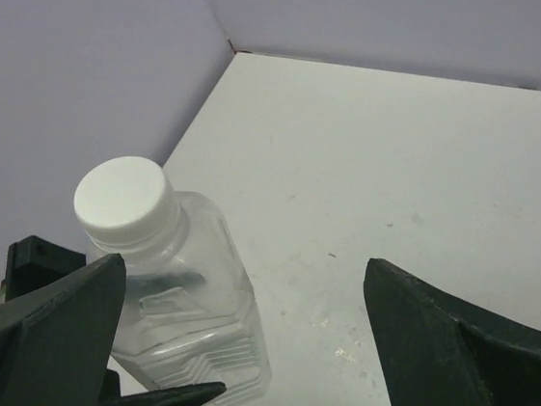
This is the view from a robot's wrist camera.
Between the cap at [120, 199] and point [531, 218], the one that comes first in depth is the cap at [120, 199].
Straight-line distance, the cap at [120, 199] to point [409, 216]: 0.51 metres.
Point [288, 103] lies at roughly 0.79 metres from the camera.
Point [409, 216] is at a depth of 0.61 metres.
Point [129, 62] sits 0.71 metres from the camera.
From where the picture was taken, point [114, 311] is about 0.13 metres away.
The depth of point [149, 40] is 0.73 metres.
